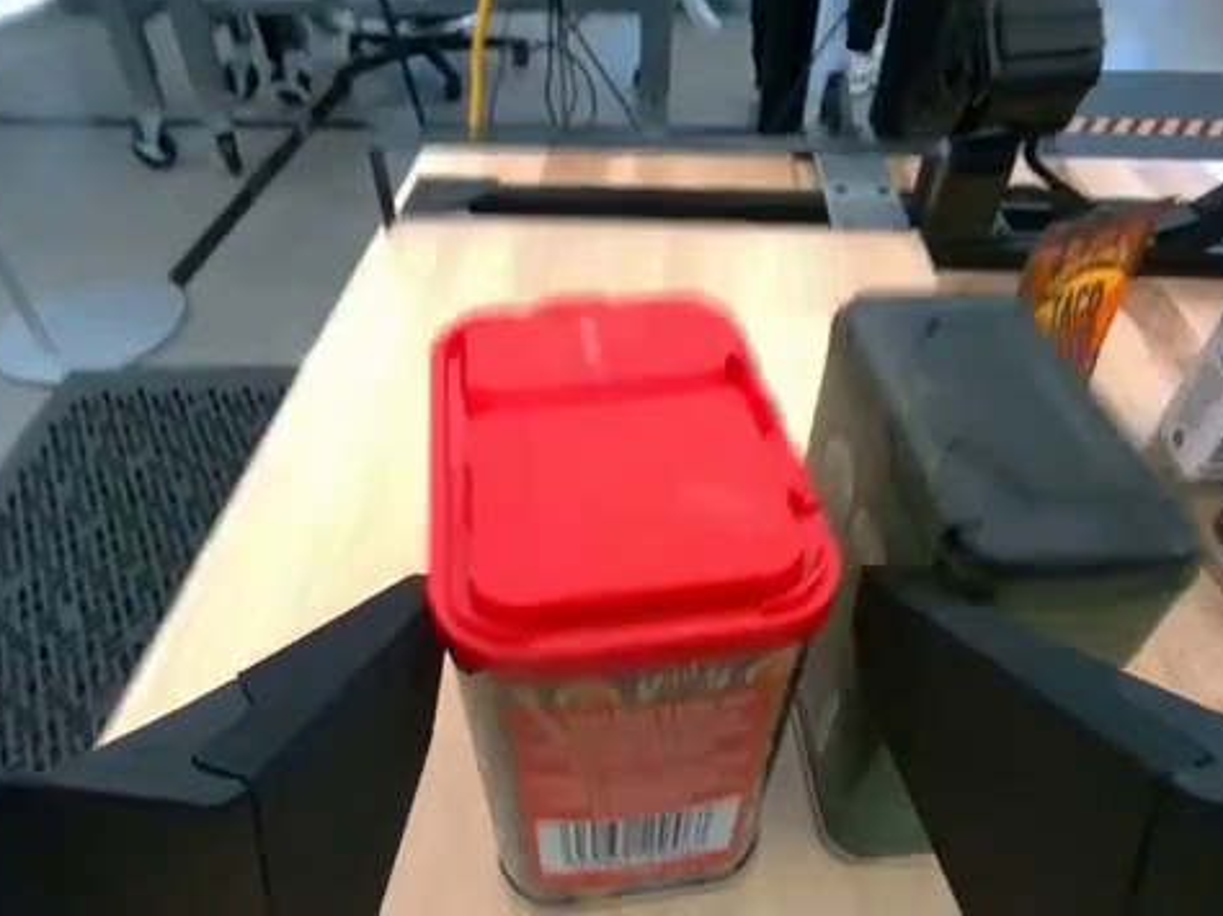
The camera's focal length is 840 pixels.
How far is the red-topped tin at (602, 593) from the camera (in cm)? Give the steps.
Real size ≈ 4.6 cm
Edges: (440, 624), (834, 551)
Apparent size = √((834 − 440)² + (624 − 551)²) = 401 px
Distance = focal length × real size ÷ apparent size = 840 × 4.6 ÷ 401 = 9.6 cm
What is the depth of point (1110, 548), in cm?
9.4
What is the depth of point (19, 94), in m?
2.768
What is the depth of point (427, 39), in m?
2.587
